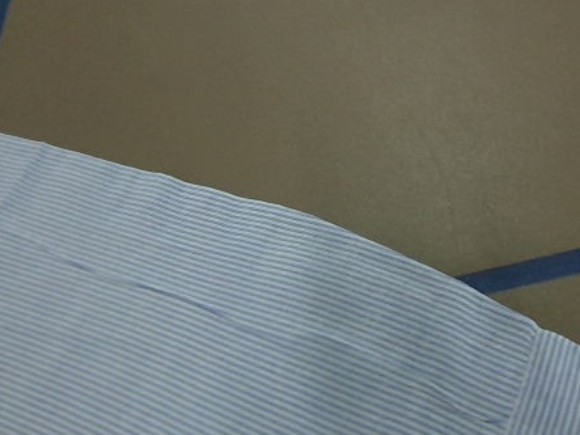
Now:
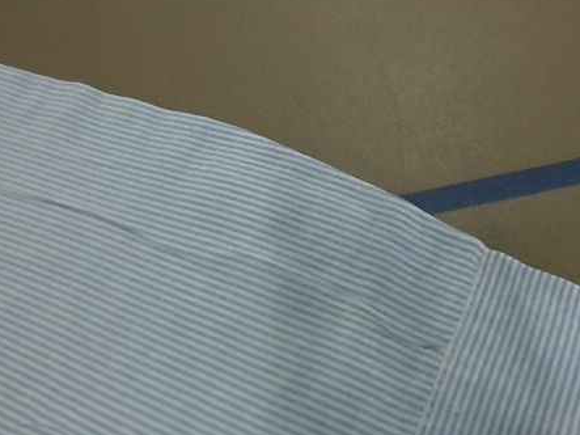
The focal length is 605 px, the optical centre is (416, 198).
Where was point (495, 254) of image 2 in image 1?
[547, 334]
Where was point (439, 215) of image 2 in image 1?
[493, 295]
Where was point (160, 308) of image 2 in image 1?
[246, 385]
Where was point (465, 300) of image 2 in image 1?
[522, 377]
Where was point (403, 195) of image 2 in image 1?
[460, 277]
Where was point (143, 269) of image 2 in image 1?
[228, 348]
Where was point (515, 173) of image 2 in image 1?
[561, 254]
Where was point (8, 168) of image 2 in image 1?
[102, 254]
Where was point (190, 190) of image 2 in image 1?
[267, 274]
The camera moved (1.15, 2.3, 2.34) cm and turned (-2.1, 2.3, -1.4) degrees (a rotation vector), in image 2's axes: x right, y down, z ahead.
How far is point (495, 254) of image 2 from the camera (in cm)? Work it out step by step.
Same point in image 1: (547, 334)
Lens distortion: small
With the camera's turn undone = (547, 334) rotated by (2.1, -2.3, 1.4) degrees = (518, 313)
Shift in y = 313 - 254 = 59 px
Pixels from centre = 313 - 198 = 115 px
Depth = (focal length * move down - pixels from centre * move ahead) / shift = (605 * 2.3 - 115 * 2.34) / 59 = (1391.5 - 269.1) / 59 = 1122.4 / 59 = 19.0 cm
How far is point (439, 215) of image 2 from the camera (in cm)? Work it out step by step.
Same point in image 1: (493, 295)
Lens distortion: small
With the camera's turn undone = (493, 295) rotated by (2.1, -2.3, 1.4) degrees = (466, 274)
Shift in y = 274 - 215 = 59 px
Pixels from centre = 274 - 198 = 76 px
Depth = (focal length * move down - pixels from centre * move ahead) / shift = (605 * 2.3 - 76 * 2.34) / 59 = (1391.5 - 177.84) / 59 = 1213.66 / 59 = 20.6 cm
